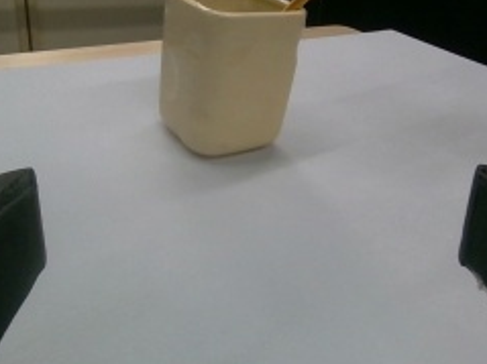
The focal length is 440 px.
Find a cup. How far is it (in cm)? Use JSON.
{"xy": [231, 31], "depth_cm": 27.7}
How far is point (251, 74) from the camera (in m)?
0.301
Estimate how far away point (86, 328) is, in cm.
20.1
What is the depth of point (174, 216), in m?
0.273
